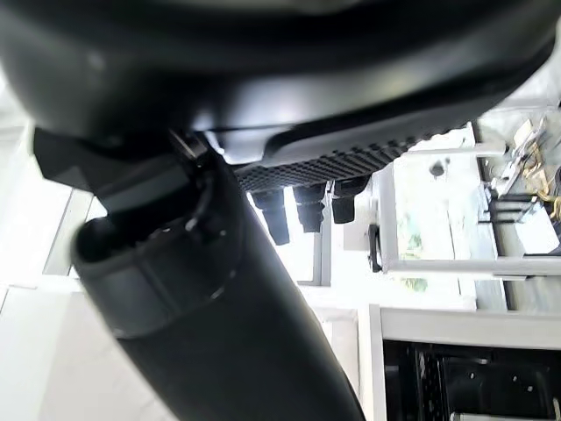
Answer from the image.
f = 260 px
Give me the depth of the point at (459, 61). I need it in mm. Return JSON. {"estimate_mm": 56}
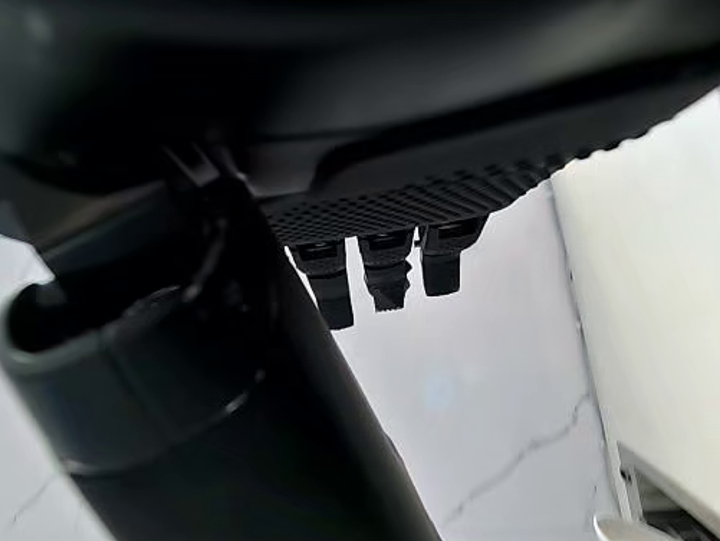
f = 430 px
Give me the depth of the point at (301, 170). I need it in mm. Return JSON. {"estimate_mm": 63}
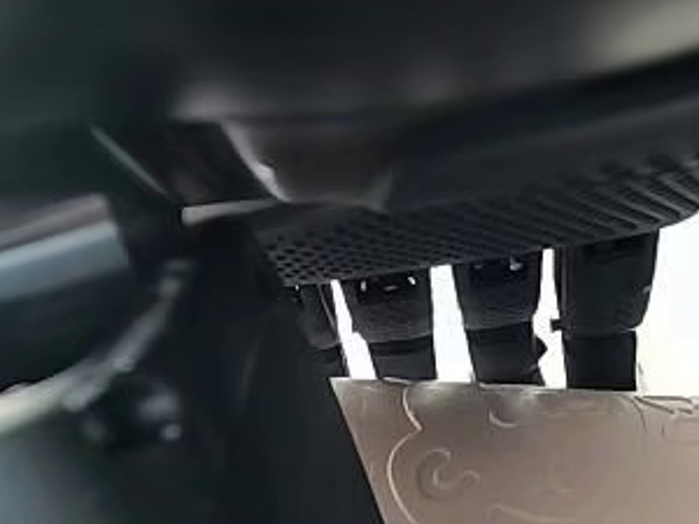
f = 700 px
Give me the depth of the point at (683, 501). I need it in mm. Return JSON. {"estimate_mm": 99}
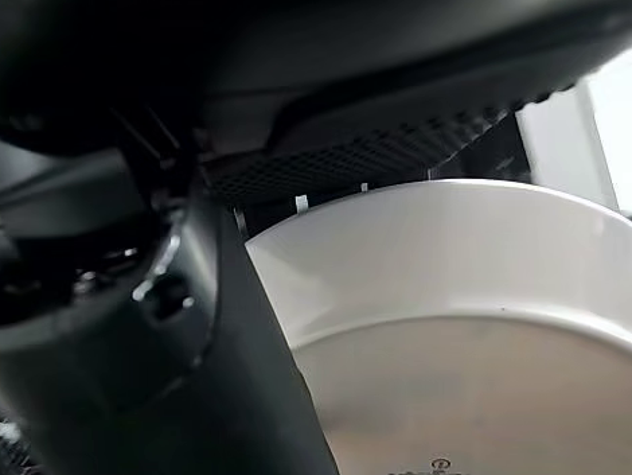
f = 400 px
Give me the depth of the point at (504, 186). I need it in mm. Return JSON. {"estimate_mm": 120}
